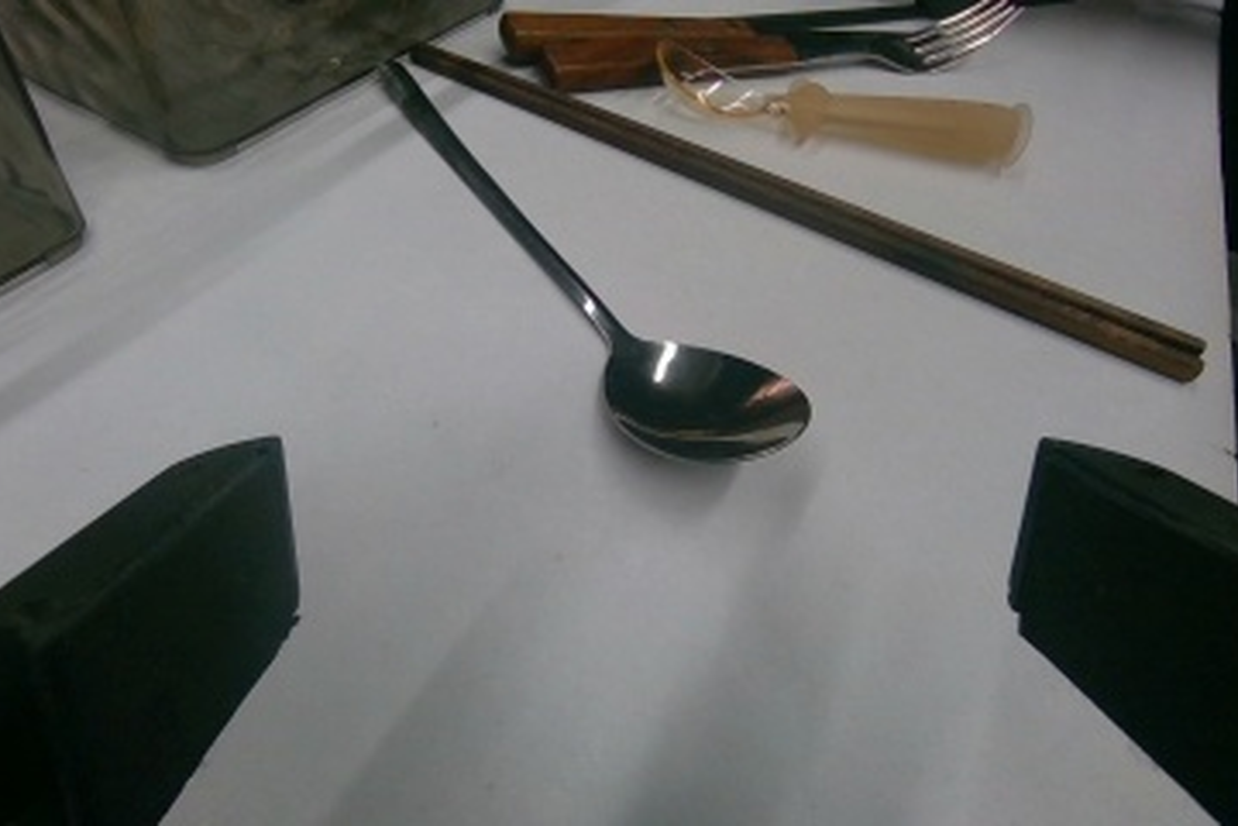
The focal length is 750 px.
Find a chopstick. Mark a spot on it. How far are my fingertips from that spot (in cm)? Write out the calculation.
Where the fingertips would meet: at (648, 462), depth ≈ 11.4 cm
Chopstick: at (1122, 335), depth ≈ 20.1 cm
Ahead = object depth - fingertip depth = 20.1 - 11.4 = 8.7 cm
Right of the fingertips ≈ 13.7 cm
Down from the fingertips ≈ -2.9 cm
Distance = √(ahead² + right² + down²) = √(8.7² + 13.7² + (-2.9)²) = 16.5 cm
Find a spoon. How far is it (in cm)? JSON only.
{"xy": [703, 404], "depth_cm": 15.6}
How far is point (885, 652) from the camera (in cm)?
14.2
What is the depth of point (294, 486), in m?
0.14
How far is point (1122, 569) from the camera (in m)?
0.07
